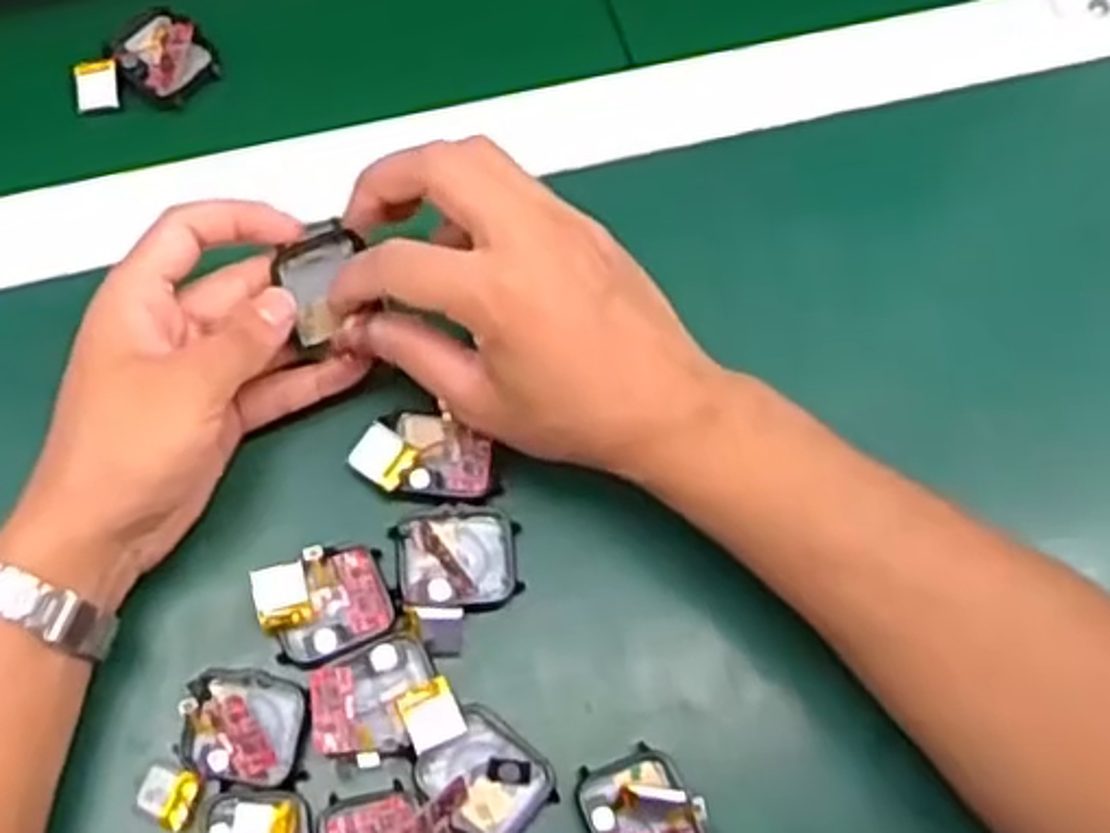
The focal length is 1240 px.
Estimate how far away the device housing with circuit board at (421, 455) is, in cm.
47.3
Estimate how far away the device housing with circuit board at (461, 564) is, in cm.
46.5
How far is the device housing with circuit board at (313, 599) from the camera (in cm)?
45.6
